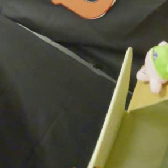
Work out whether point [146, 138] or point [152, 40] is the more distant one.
Point [152, 40].

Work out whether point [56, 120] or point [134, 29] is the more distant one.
Point [56, 120].

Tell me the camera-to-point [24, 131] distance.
0.917 m.

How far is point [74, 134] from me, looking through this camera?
0.986 m.

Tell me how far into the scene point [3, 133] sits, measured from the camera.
0.882 m.

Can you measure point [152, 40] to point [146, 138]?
0.587 m.

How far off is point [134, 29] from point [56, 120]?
0.670 m.

